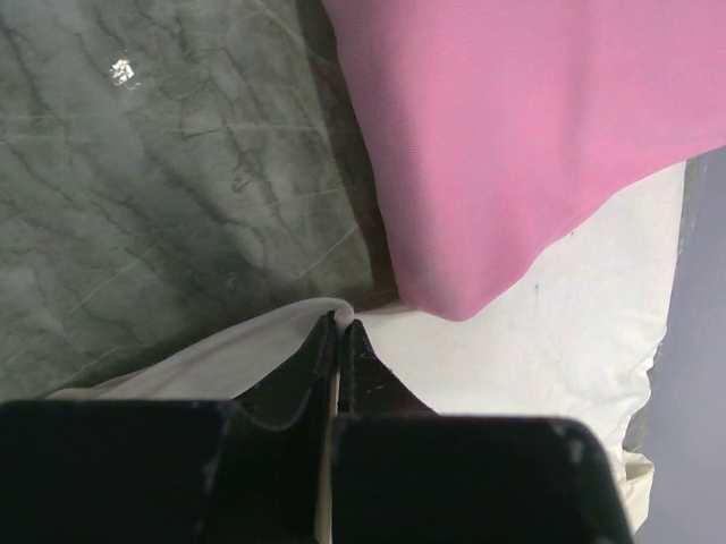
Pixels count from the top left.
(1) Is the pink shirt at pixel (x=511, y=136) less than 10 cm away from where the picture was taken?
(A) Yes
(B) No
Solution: B
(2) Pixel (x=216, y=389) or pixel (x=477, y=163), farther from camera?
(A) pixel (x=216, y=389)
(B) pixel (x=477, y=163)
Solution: A
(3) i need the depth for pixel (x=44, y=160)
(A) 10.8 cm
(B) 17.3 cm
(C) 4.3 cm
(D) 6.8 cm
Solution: A
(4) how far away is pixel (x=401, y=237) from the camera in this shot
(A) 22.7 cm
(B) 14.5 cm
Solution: B
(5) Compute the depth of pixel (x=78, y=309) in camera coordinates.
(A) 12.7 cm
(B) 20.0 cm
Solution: A
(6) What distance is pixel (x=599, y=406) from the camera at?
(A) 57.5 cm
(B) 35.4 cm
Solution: B
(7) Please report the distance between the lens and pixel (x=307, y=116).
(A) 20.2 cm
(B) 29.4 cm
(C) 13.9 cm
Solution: C
